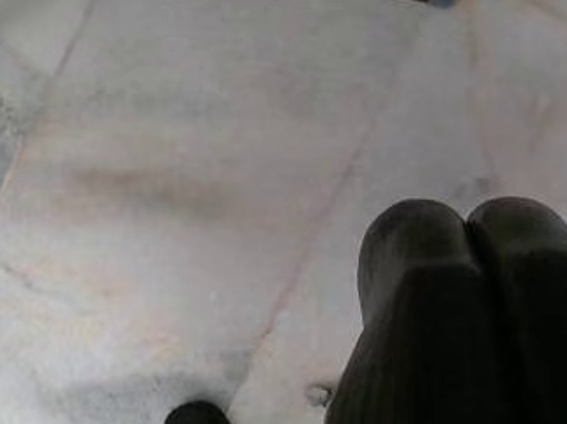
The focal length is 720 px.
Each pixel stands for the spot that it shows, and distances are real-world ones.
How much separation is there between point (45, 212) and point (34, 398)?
0.182 meters

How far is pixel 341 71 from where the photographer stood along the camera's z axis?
68.5cm

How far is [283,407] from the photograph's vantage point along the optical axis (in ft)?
2.187

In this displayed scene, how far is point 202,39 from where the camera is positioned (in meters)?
0.726

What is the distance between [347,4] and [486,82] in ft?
0.507

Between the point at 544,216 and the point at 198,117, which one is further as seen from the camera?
the point at 198,117

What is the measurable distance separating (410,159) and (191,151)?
213 mm

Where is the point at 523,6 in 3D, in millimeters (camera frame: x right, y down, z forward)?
(223, -192, 647)

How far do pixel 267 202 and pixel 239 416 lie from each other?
0.202m

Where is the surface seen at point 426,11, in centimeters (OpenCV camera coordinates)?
(13.5, -19.0, 67.0)

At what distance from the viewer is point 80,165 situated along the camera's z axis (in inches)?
29.48

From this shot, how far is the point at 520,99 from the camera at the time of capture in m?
0.638

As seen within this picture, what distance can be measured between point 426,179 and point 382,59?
12.3 centimetres

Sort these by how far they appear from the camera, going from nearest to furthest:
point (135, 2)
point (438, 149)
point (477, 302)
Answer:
1. point (477, 302)
2. point (438, 149)
3. point (135, 2)

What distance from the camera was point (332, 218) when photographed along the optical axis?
0.669 meters

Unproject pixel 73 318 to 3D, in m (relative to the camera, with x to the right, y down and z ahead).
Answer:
(-0.202, 0.105, 0.733)

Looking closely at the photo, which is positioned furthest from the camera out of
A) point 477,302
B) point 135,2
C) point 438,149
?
point 135,2

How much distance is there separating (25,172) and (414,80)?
0.401m

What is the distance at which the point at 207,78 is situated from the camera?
28.34 inches

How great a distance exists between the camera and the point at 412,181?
653 mm

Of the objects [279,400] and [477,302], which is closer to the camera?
[477,302]

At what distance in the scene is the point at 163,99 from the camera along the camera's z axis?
73.1 cm

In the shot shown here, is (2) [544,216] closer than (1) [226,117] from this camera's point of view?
Yes
